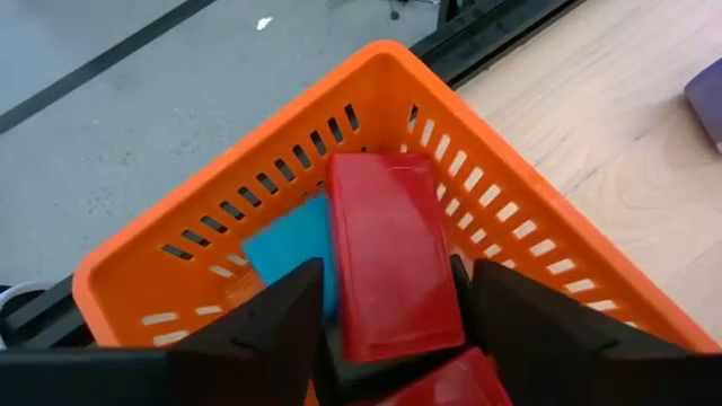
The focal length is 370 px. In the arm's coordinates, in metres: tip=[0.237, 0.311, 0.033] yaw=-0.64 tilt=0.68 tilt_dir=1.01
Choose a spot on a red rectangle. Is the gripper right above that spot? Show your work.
Red rectangle: at (389, 254)
Going straight down, the gripper lands at: (397, 271)
Offset right in the picture: about -0.002 m
Offset up in the picture: about 0.004 m
Picture right, in the arm's axes = (cos(yaw), sin(yaw)) = (cos(-0.64), sin(-0.64)) = (0.802, -0.597)
Picture up, in the arm's axes = (-sin(yaw), cos(yaw)) = (0.597, 0.802)
Move = offset right * picture right + offset up * picture up = -0.002 * (0.802, -0.597) + 0.004 * (0.597, 0.802) = (0.001, 0.004) m
Goal = tip + move = (0.237, 0.311) + (0.001, 0.004) = (0.238, 0.315) m
Length of the move = sqrt(0.001^2 + 0.004^2) = 0.004 m
Lined up (within 0.02 m)? 0.004 < 0.02, so yes
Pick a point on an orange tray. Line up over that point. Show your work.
Orange tray: at (204, 227)
Going straight down, the gripper lands at: (397, 271)
Offset right in the picture: about -0.057 m
Offset up in the picture: about 0.013 m
Picture right, in the arm's axes = (cos(yaw), sin(yaw)) = (cos(-0.64), sin(-0.64)) = (0.802, -0.597)
Picture up, in the arm's axes = (-sin(yaw), cos(yaw)) = (0.597, 0.802)
Move = offset right * picture right + offset up * picture up = -0.057 * (0.802, -0.597) + 0.013 * (0.597, 0.802) = (-0.038, 0.044) m
Goal = tip + move = (0.237, 0.311) + (-0.038, 0.044) = (0.199, 0.355) m
Length of the move = sqrt((-0.038)^2 + 0.044^2) = 0.058 m
Lined up already (within 0.02 m)? 0.058 >= 0.02, so no
